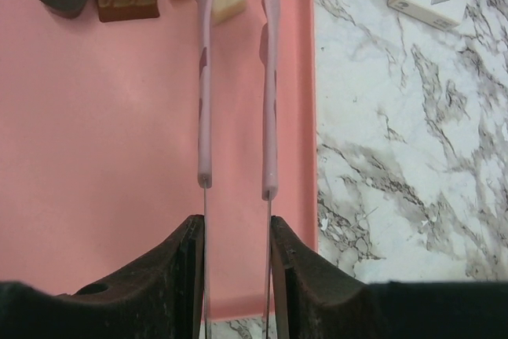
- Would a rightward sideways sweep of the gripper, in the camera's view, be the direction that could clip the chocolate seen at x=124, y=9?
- no
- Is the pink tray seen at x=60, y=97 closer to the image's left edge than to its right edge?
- yes
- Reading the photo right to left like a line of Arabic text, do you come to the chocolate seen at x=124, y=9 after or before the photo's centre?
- after
